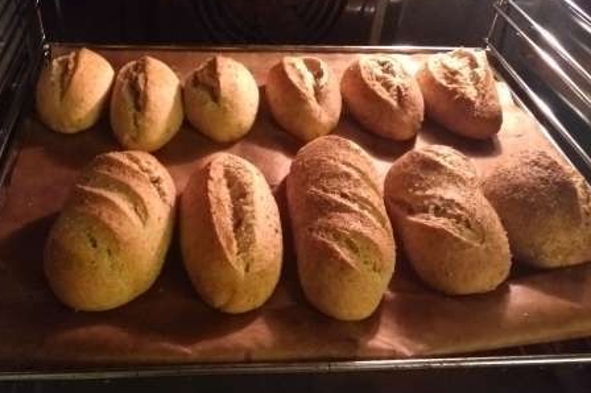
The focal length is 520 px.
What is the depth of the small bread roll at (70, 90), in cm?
40.7
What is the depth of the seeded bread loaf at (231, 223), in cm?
31.0
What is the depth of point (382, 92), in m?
0.419
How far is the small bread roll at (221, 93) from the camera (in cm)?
40.7
